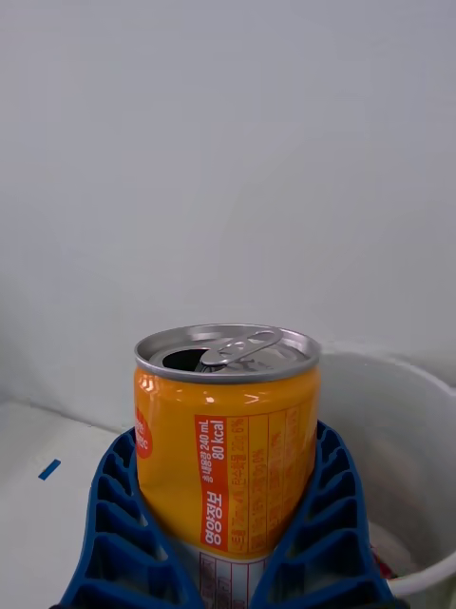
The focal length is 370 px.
Query: Measured from the camera, is pixel (240, 182) farther than pixel (258, 67)? Yes or no?
Result: yes
Query: is pixel (84, 469) closer than 40 cm to the camera
Yes or no?
Result: no
Query: Pixel (199, 319): how much farther than pixel (291, 125)?
Result: 14.0 cm
Query: Give an estimate of the distance between pixel (291, 125) and pixel (240, 182).
Result: 6.3 cm
Query: Which one's nearer, pixel (293, 36) or pixel (52, 91)?
Result: pixel (293, 36)
